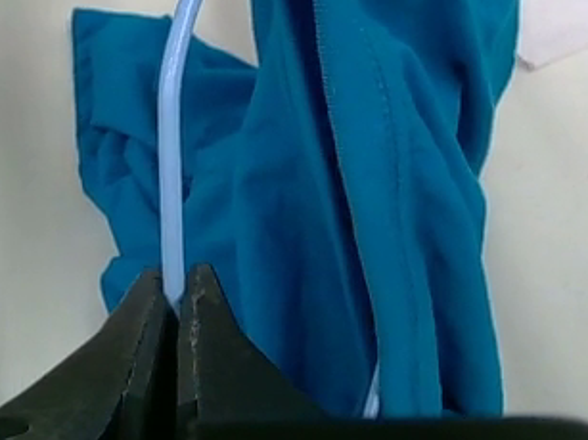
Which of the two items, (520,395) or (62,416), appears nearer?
(62,416)

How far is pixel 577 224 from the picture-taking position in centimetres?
44.8

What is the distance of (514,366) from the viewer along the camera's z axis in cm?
38.2

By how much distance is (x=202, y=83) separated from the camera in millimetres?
399

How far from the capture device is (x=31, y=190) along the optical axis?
1.244 ft

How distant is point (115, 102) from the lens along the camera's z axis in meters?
0.387

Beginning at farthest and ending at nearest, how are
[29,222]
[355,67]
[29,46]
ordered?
[29,46] → [29,222] → [355,67]

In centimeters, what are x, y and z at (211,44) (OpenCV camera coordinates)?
(-5.2, -11.1, 47.2)

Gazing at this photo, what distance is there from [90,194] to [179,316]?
273mm

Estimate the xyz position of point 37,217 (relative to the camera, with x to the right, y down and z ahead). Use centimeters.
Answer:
(-12.9, -0.1, 37.1)

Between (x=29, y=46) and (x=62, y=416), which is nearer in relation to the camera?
(x=62, y=416)

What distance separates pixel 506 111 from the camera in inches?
19.43

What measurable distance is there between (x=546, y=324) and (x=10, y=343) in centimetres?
26.4

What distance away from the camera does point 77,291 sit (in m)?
0.352

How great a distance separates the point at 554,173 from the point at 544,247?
60 mm

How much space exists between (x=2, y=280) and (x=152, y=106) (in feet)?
0.374

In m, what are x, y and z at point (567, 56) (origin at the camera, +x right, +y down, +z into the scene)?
(0.188, -0.114, 0.542)

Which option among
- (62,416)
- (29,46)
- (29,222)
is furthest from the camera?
(29,46)

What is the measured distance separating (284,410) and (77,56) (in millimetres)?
389

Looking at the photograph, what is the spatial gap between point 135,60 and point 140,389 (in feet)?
1.131

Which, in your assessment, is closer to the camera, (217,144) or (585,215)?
(217,144)

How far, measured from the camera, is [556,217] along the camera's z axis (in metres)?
0.447

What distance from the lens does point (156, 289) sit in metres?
0.127
